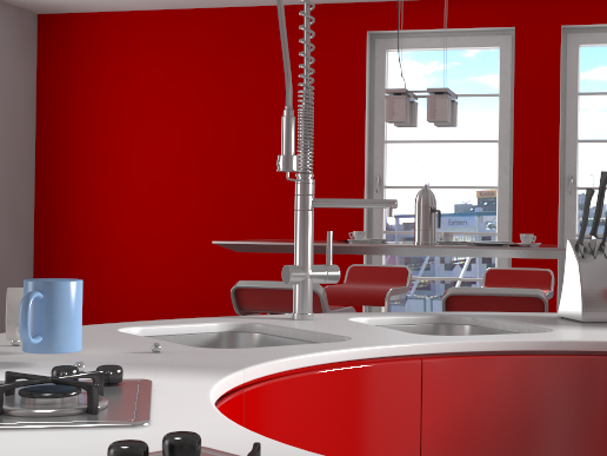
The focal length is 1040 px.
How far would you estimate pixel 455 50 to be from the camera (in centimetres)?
700

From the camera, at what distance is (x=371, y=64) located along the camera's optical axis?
23.6ft

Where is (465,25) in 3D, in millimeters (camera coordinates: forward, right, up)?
(6862, 1073, 1343)

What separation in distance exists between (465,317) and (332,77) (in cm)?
492

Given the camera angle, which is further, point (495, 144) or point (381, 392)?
point (495, 144)

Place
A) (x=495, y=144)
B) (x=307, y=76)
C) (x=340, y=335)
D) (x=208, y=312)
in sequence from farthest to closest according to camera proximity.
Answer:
(x=208, y=312) → (x=495, y=144) → (x=307, y=76) → (x=340, y=335)

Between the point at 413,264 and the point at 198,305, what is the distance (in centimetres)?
156

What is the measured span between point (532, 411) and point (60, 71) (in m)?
6.44

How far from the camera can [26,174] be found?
303 inches

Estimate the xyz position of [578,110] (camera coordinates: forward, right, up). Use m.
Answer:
(6.75, 1.80, 0.77)

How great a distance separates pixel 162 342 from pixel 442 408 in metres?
0.50

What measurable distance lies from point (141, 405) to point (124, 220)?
656cm

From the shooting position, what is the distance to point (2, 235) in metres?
7.44

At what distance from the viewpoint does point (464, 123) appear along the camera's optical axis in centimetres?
699

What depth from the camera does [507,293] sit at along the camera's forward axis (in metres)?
3.86

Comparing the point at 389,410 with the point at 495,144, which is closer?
the point at 389,410

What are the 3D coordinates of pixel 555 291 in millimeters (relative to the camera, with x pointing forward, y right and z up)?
(6681, 1636, -412)

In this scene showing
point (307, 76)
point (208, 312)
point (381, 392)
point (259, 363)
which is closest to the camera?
point (259, 363)

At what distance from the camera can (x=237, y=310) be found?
14.0 feet

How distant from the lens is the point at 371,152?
7.19 m

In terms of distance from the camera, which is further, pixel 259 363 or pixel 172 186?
pixel 172 186

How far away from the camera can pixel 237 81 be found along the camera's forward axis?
24.1 ft

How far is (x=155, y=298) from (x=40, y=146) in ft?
4.70
